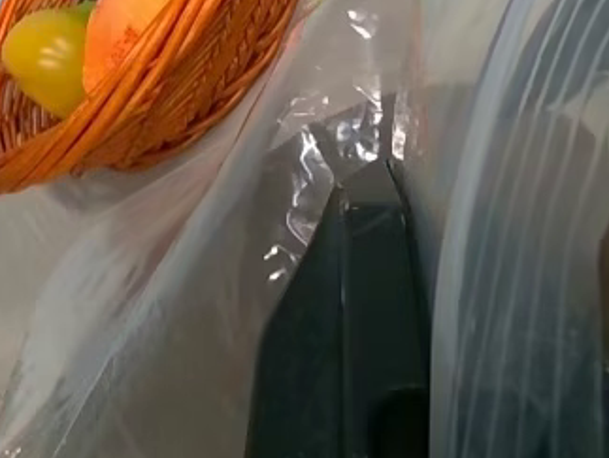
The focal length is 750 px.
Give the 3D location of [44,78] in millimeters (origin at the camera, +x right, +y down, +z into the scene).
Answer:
(-141, -82, 400)

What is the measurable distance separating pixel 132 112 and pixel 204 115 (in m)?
0.047

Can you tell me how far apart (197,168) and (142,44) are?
2.80 inches

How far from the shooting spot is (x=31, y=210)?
473 mm

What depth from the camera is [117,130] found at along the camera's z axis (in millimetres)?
315

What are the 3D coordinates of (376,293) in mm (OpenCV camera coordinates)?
(7, 6, 71)

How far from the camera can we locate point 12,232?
480 millimetres

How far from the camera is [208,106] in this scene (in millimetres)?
341

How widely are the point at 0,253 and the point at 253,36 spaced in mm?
250

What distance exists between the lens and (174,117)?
0.333 m

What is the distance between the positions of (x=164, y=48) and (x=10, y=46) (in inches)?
6.11

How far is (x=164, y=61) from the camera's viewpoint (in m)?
0.295

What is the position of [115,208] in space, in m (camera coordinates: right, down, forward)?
(-0.097, -0.011, 0.384)

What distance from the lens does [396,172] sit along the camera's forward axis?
94mm

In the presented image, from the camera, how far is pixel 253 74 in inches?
13.42

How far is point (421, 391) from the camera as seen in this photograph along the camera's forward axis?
0.221 feet
